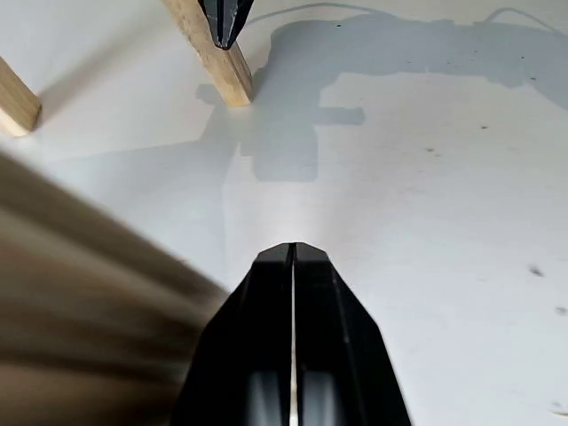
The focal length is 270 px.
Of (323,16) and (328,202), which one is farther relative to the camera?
(323,16)

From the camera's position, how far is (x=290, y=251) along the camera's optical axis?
90 millimetres

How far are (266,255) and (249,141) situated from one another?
0.14 metres

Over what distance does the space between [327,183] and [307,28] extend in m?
0.17

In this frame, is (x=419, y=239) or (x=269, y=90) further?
(x=269, y=90)

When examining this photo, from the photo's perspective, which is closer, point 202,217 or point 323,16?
point 202,217

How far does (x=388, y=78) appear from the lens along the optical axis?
214mm

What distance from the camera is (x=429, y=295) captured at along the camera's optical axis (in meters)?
0.14

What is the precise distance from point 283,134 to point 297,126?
13 mm

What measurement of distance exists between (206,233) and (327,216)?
0.08 metres

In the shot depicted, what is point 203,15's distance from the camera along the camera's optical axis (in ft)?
0.54

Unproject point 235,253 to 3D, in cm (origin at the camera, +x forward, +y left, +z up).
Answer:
(16.5, 3.3, -1.4)

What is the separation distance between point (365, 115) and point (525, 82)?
0.13 metres

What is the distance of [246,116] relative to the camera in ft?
0.69

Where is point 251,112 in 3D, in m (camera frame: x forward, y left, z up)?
(0.213, 0.030, 0.095)

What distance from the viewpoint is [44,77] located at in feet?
0.84

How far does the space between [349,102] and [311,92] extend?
0.105 feet

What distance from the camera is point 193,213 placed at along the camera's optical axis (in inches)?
7.09

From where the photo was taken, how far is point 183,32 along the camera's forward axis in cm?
17.2

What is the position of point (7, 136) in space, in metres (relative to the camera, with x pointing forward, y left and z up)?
(0.229, 0.245, 0.083)

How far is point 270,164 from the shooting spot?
192mm
